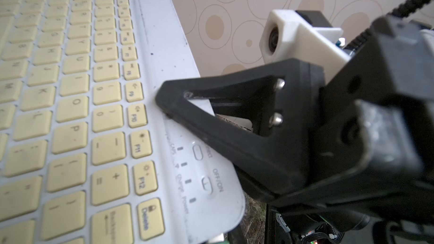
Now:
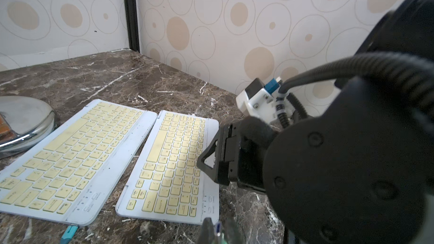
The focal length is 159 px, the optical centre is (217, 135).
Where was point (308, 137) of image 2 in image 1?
moved
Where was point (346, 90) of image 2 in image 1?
moved
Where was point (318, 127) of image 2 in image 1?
moved
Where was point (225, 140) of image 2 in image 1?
moved
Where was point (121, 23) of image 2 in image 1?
hidden
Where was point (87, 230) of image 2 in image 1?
out of view
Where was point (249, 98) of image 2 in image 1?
moved
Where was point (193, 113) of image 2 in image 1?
hidden
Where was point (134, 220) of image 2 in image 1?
out of view
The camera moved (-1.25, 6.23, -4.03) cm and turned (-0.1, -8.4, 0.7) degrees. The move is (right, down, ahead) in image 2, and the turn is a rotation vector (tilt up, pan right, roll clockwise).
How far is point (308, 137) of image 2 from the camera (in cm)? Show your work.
In image 1: it moved, so can't triangulate
Depth ≈ 7.0 cm
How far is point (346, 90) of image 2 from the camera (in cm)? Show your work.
In image 1: it moved, so can't triangulate
Depth ≈ 6.0 cm
